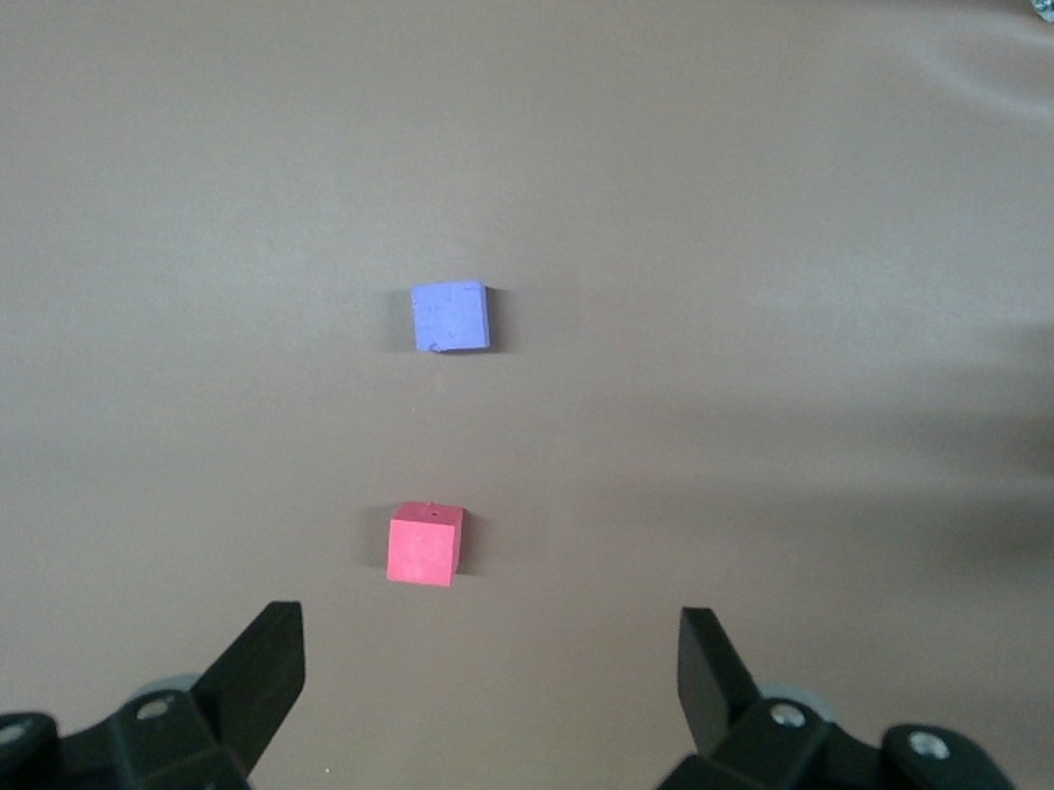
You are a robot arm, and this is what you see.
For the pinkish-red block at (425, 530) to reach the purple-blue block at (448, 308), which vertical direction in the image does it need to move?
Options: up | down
up

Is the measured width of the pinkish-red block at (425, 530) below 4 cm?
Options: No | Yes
No

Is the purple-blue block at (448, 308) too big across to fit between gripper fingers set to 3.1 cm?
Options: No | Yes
Yes

